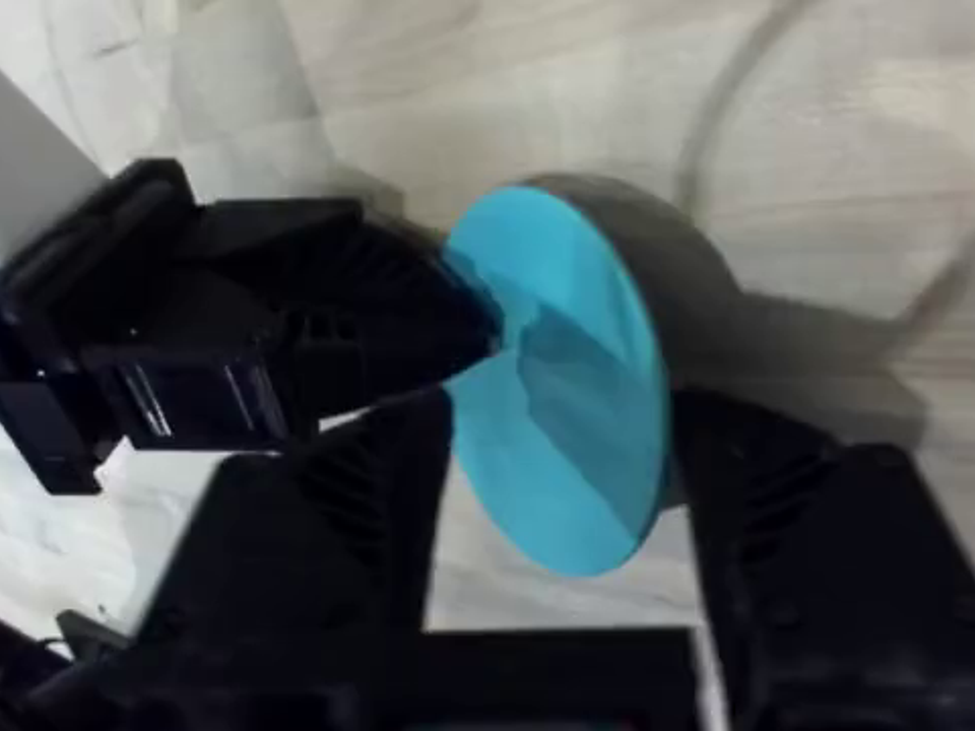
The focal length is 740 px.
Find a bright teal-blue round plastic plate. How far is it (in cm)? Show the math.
Position in the image: (563, 403)
Edge pixels: (554, 197), (560, 570)
Size in pixels = √((560 − 554)² + (570 − 197)²) = 373 px
True size ≈ 10.7 cm
Depth = focal length × true size / size in pixels = 740 × 10.7 / 373 = 21.2 cm
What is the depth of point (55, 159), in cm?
22.1
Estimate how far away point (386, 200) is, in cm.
26.0
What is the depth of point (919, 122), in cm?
16.4
